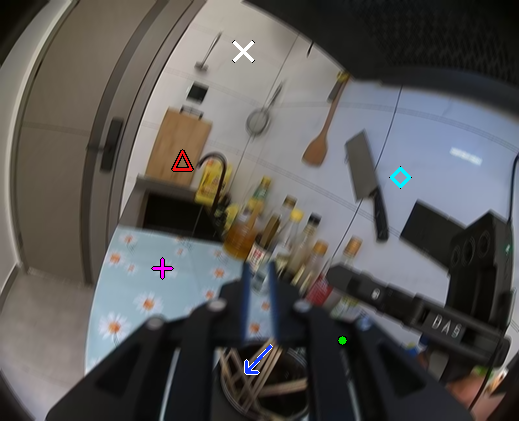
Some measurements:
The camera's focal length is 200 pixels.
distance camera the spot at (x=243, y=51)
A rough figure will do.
Maybe 82 centimeters.
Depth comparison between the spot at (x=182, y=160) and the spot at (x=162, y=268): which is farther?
The more distant is the spot at (x=182, y=160).
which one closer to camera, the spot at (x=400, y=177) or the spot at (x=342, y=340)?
The spot at (x=342, y=340) is closer to the camera.
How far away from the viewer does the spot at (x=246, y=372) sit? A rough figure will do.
17 centimeters.
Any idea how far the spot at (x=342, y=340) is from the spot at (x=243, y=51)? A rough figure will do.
Close to 122 centimeters.
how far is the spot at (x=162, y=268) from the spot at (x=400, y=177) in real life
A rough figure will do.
61 centimeters or so.
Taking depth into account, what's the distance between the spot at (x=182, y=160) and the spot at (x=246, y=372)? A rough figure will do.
approx 98 centimeters
